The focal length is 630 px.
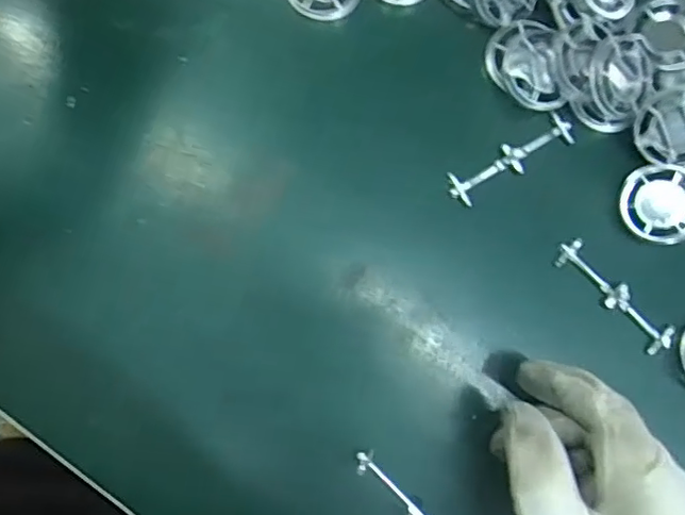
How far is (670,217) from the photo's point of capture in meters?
0.312

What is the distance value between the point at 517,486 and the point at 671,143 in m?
0.185

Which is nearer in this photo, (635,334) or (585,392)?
(585,392)

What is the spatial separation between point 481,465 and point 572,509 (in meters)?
0.073

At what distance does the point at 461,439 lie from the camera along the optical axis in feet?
1.074

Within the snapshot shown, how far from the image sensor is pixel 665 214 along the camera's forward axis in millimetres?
313

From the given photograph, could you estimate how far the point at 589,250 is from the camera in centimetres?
32.2

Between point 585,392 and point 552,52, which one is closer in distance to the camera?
point 585,392

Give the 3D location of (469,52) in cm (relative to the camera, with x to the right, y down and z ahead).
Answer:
(6.9, -11.2, 34.4)

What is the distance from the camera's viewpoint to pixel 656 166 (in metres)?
0.315

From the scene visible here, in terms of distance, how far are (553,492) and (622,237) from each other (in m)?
0.137

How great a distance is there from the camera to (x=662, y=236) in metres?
0.316

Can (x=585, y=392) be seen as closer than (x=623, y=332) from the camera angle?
Yes

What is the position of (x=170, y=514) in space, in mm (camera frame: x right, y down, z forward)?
(-83, 124, 303)

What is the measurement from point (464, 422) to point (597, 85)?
0.603ft

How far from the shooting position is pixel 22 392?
305 millimetres

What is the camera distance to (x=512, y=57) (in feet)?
1.049

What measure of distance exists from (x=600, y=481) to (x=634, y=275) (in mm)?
115

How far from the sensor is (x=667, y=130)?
31.3 cm

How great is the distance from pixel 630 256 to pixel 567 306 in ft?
0.132

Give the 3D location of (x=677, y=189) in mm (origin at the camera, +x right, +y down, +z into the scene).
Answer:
(165, -33, 311)
